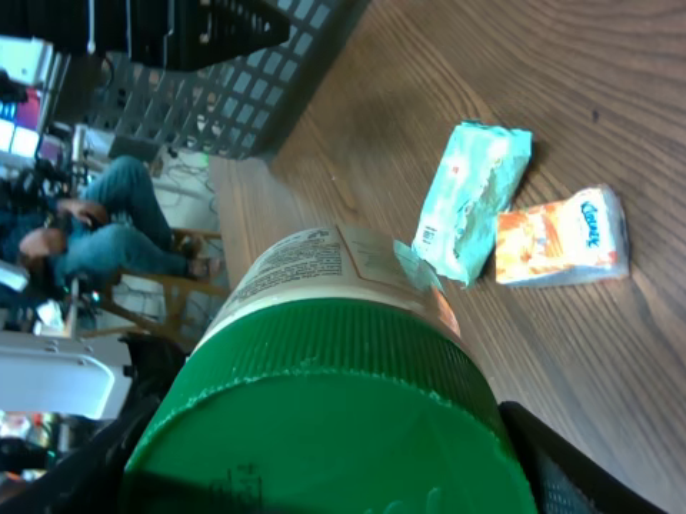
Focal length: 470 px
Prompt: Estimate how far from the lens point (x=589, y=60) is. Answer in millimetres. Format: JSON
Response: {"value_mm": 318}

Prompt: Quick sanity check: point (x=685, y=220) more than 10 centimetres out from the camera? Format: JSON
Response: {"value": true}

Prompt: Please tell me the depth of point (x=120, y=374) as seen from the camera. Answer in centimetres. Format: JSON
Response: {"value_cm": 41.8}

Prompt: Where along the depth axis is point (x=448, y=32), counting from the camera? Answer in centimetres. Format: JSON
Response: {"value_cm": 43.3}

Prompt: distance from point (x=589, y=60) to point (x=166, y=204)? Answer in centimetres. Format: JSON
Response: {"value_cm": 324.6}

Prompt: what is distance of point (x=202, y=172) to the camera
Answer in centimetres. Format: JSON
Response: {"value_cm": 329.9}

